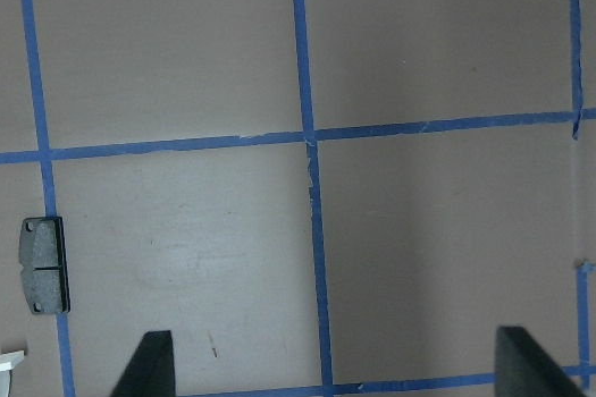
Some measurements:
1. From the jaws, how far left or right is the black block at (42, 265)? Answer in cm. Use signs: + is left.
23.7
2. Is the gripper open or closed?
Open
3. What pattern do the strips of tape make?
A blue grid
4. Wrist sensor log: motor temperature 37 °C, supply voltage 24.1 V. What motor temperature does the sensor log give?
The motor temperature is 37 °C.
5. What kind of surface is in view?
It is a flat, plain greyish-brown surface.
